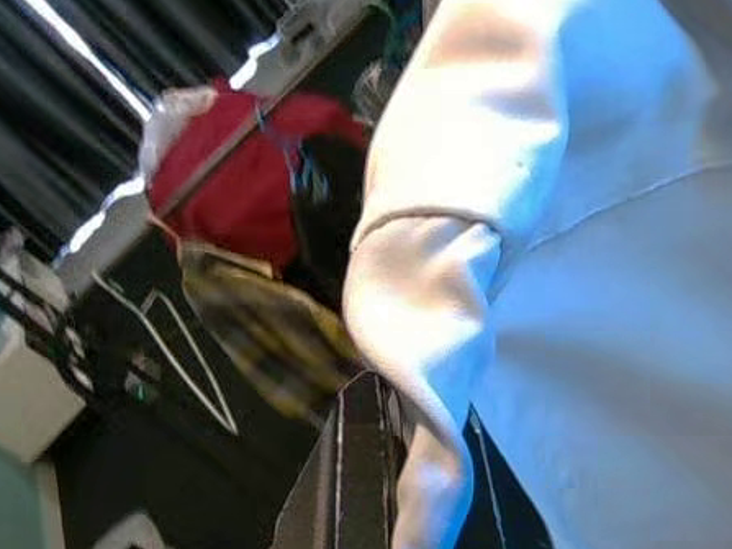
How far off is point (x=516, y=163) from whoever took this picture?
The camera is 8.3 centimeters from point (x=516, y=163).
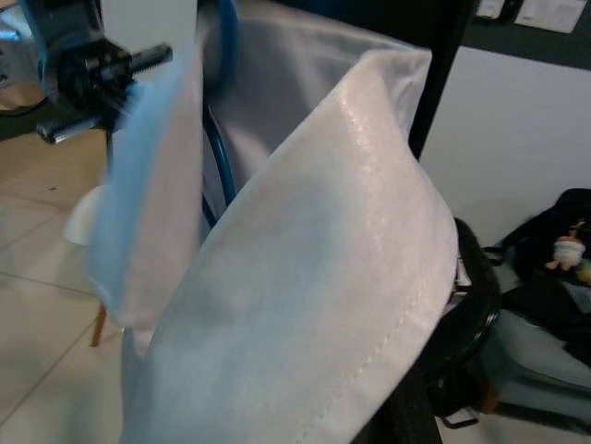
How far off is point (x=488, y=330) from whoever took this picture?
The camera is 55.2 centimeters from point (x=488, y=330).
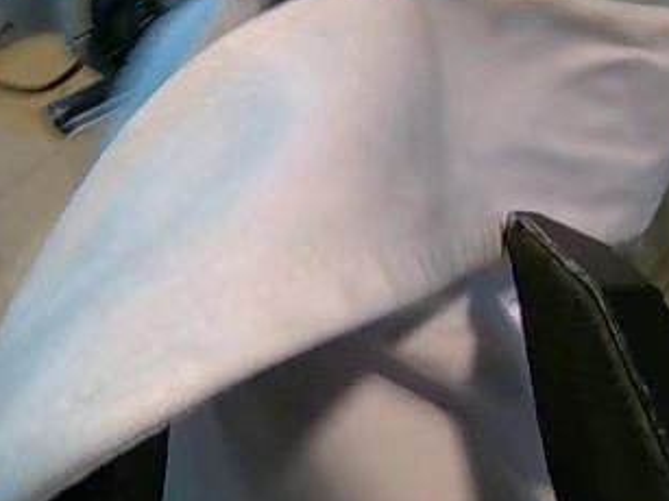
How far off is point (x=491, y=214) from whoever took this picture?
The camera is 11.6 centimeters from point (x=491, y=214).
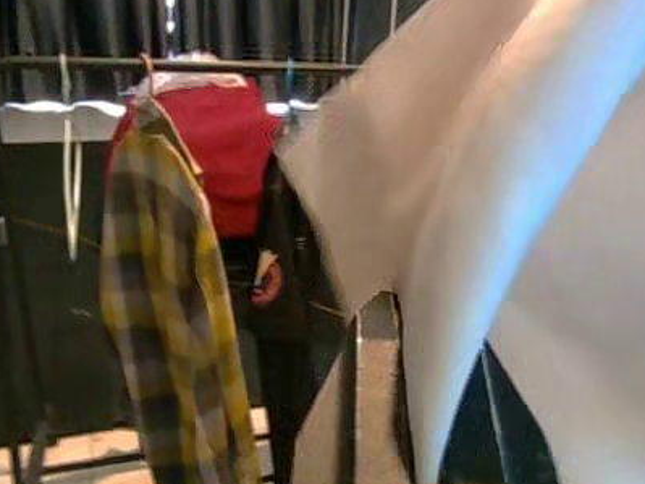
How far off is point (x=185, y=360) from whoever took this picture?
The camera is 92.3 centimeters from point (x=185, y=360).
